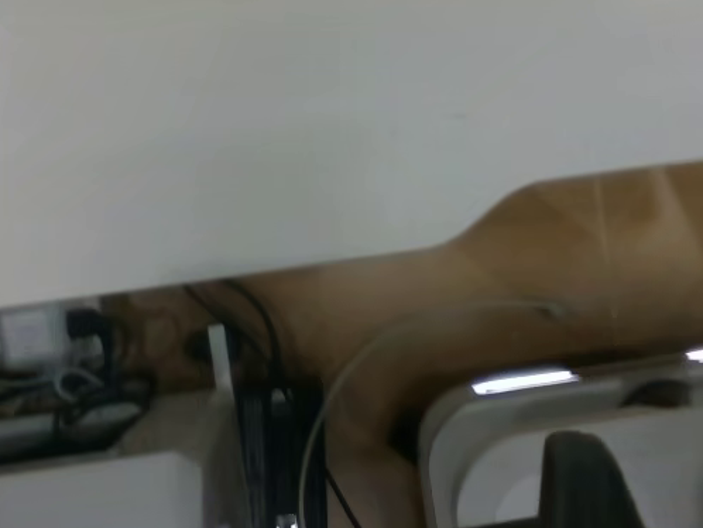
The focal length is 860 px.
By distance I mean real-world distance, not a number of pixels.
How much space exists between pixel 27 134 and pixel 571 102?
0.838 ft

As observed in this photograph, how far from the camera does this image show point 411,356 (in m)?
1.067

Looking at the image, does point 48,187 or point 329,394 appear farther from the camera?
point 329,394

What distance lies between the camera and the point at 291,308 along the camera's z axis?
1.056 meters

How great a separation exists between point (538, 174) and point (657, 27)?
9.0 cm

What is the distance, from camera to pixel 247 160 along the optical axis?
0.414m

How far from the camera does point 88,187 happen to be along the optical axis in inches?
16.12

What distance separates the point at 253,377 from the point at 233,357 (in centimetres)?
3.5

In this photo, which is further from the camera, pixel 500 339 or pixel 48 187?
pixel 500 339

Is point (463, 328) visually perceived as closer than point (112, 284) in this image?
No

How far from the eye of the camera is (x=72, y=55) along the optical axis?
0.406m

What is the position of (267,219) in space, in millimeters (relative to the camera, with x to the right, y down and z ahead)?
(-40, -21, 416)

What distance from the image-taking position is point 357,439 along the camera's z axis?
1.069 m

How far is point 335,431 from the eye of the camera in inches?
42.06

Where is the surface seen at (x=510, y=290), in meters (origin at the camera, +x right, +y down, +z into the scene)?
(0.197, 0.032, 1.067)

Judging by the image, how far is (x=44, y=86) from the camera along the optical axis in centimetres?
40.6

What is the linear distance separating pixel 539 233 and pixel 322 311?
11.18 inches

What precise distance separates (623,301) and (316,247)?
2.460 feet

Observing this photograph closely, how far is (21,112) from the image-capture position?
40.6 centimetres

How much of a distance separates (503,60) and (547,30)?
0.99 inches

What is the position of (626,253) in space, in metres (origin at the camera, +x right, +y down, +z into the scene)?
(0.341, -0.013, 1.067)
